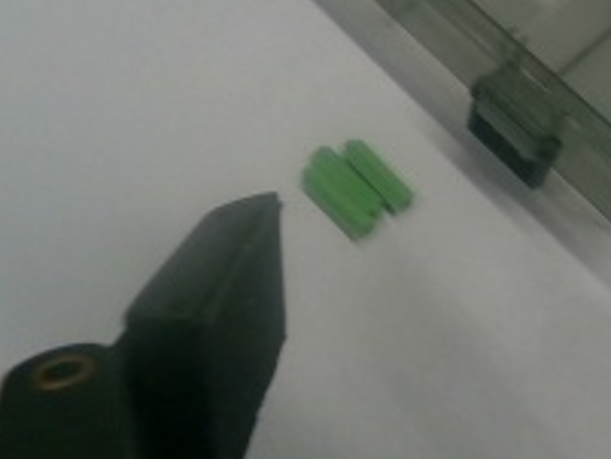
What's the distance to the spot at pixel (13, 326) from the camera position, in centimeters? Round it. Looks like 19 cm.
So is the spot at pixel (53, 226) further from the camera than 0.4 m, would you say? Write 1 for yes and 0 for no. 0
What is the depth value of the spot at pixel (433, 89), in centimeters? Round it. Depth: 19 cm.
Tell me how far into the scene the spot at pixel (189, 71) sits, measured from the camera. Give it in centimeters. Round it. That's 21 cm.
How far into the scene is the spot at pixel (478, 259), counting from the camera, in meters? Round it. Approximately 0.18 m.
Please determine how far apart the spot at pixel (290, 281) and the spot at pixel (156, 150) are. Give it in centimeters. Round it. My estimate is 6 cm.
